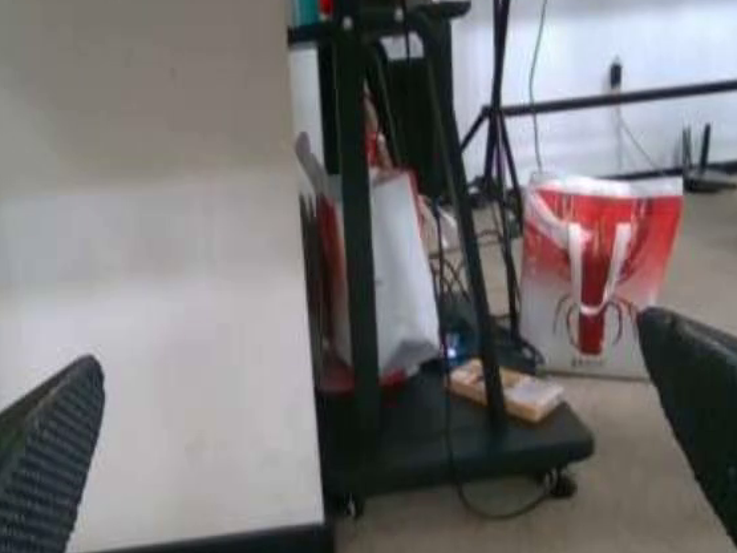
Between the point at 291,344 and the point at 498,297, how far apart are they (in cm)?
95.7

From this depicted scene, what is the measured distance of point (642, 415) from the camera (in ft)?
4.053

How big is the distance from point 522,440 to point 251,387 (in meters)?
0.425

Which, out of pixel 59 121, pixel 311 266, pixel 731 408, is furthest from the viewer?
pixel 311 266

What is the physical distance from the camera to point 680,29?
2.990 meters

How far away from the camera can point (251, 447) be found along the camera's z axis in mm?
871

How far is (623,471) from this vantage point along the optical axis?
1.072m

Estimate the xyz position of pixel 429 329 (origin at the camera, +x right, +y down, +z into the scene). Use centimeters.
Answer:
(10.4, 6.9, 111.5)

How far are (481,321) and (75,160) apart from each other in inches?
23.94

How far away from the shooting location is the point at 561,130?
9.828 feet

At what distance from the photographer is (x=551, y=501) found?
1.016 m

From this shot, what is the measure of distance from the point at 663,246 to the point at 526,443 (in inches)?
19.31

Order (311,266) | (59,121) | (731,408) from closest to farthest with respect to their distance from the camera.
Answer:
(731,408)
(59,121)
(311,266)

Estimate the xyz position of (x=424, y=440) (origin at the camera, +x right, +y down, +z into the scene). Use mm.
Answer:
(87, 194, 1021)

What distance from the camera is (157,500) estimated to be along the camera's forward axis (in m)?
0.868

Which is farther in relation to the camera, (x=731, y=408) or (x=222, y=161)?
(x=222, y=161)

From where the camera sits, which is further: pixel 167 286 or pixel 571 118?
pixel 571 118

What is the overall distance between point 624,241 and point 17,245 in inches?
41.90

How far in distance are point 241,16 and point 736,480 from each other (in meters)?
0.744

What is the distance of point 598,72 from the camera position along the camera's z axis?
2.985m

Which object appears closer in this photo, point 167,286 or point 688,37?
point 167,286

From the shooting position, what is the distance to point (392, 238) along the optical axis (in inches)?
42.47

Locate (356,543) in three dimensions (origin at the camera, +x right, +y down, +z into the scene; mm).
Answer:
(-17, 295, 947)
